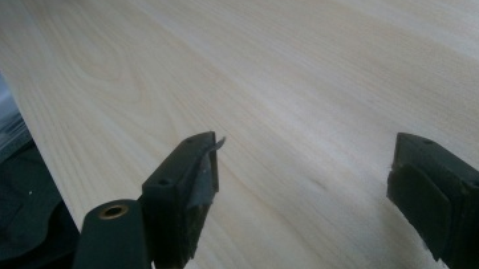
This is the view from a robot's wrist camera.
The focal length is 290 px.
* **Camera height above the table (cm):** 12.7
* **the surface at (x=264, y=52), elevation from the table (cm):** 0.0
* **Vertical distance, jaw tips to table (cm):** 2.5
